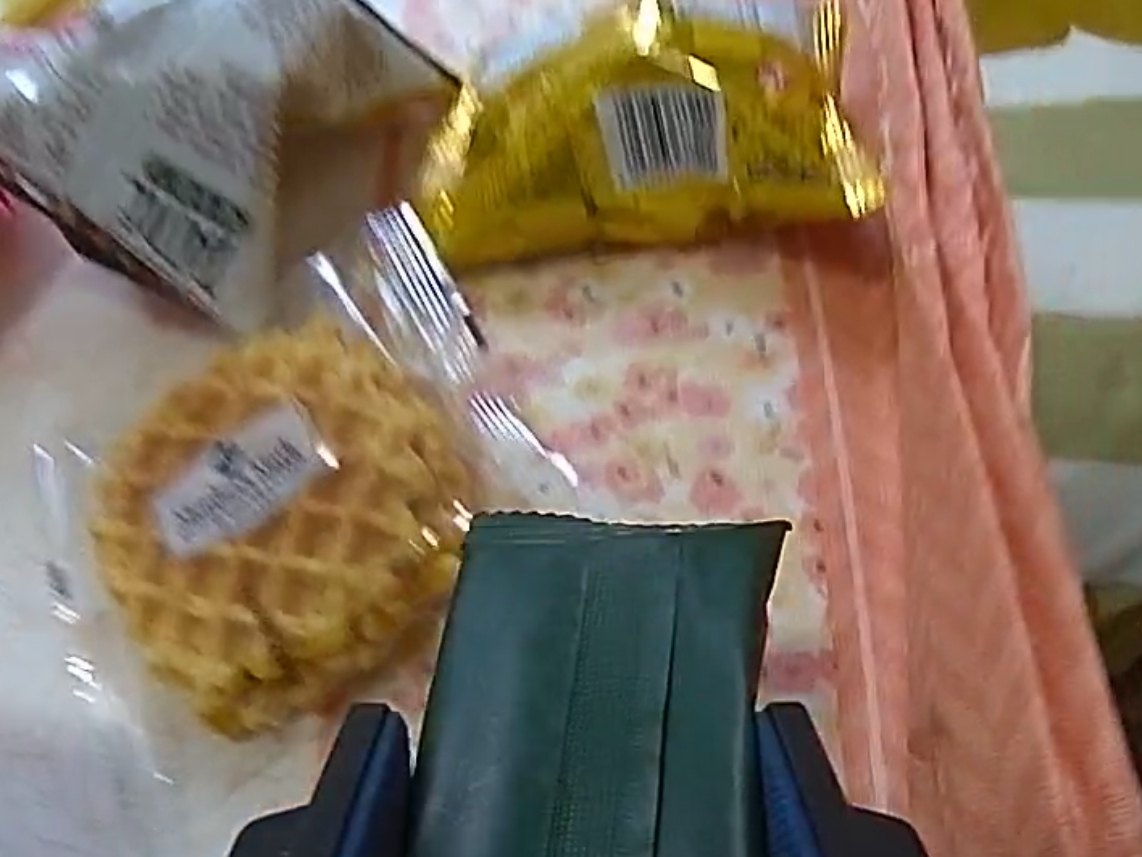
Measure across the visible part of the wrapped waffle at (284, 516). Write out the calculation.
Real span ~ 10.2 cm
Endpoints: (131, 647), (476, 353)
Span in the image = sqrt((476 - 131)**2 + (647 - 353)**2) = 453 px
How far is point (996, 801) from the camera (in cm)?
12.7
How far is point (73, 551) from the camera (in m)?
0.229
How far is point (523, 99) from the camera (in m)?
0.238
